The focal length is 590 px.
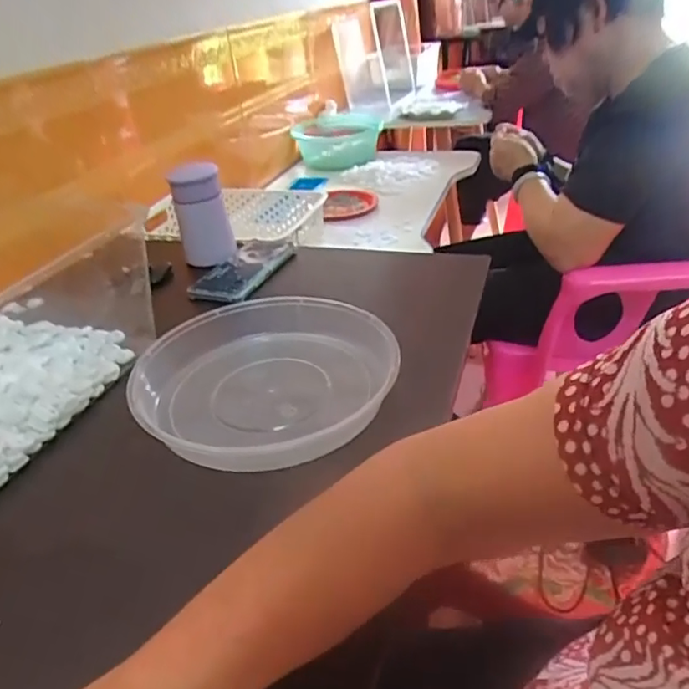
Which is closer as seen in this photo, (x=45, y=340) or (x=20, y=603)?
(x=20, y=603)

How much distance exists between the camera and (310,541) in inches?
11.92

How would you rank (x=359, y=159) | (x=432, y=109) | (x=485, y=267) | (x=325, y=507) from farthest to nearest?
(x=432, y=109)
(x=359, y=159)
(x=485, y=267)
(x=325, y=507)

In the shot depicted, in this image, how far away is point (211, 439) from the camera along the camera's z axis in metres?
0.491

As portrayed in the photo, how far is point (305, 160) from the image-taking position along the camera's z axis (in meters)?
1.653

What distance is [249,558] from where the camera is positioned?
0.296m

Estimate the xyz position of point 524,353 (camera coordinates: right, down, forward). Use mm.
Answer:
(344, 17, 1120)

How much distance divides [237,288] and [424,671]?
457 mm

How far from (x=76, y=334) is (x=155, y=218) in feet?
1.888

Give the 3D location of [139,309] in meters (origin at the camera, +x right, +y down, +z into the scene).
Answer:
(-0.247, -0.042, 0.707)

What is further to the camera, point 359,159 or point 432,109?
point 432,109

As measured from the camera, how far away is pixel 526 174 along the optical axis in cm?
109.0

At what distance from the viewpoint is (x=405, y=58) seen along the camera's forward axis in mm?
2242

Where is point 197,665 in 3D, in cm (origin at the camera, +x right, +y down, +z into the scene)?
(-6.3, 13.8, 25.3)

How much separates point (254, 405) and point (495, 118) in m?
1.436

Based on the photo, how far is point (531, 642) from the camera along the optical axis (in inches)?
19.64

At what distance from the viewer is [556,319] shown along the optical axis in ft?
3.371

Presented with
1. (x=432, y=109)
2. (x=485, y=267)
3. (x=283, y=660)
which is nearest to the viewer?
(x=283, y=660)

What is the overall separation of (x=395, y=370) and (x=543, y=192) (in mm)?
738

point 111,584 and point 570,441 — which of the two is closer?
point 570,441

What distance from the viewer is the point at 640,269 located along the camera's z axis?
93.4 cm

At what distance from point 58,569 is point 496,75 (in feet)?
7.035

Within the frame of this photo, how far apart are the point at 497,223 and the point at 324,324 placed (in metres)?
2.311
